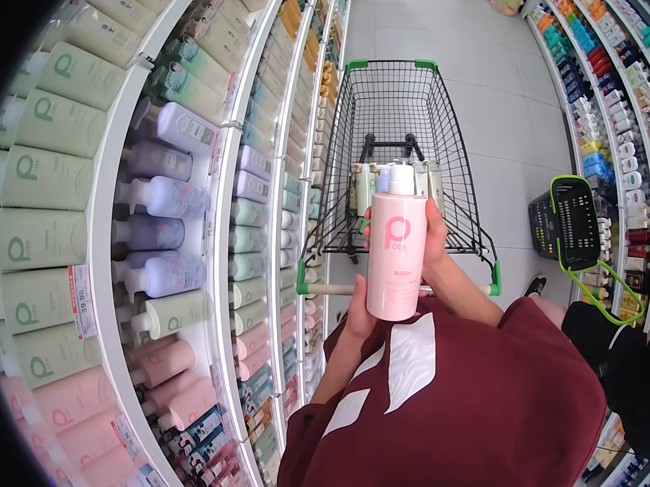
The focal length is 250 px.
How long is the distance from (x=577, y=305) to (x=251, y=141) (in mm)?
1513

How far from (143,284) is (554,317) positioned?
4.983 ft

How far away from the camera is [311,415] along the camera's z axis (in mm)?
322

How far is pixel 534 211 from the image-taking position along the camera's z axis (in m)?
1.097

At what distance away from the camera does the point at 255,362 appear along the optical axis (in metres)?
0.718

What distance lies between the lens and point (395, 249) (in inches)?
12.20

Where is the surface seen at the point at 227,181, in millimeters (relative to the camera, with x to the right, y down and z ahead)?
(-234, -147, 548)

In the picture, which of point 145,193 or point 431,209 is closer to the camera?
point 431,209

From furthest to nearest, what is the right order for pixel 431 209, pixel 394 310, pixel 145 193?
pixel 145 193, pixel 394 310, pixel 431 209

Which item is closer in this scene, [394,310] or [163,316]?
[394,310]

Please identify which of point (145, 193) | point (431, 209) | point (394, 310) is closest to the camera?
point (431, 209)

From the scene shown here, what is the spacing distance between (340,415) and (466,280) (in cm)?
28.3

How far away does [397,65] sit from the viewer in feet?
2.469

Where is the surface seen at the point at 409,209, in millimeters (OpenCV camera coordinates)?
(109, -45, 310)

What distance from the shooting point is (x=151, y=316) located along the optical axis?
384 millimetres

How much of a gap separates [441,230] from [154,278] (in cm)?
50.9

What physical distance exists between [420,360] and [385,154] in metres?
0.965

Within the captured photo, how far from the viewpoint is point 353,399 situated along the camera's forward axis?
0.284m

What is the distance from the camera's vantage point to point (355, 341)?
0.400 m

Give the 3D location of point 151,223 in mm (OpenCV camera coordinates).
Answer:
(-393, -47, 460)

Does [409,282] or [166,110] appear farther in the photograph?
[166,110]

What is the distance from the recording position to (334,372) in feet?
1.299

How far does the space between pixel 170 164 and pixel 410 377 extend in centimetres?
62.4
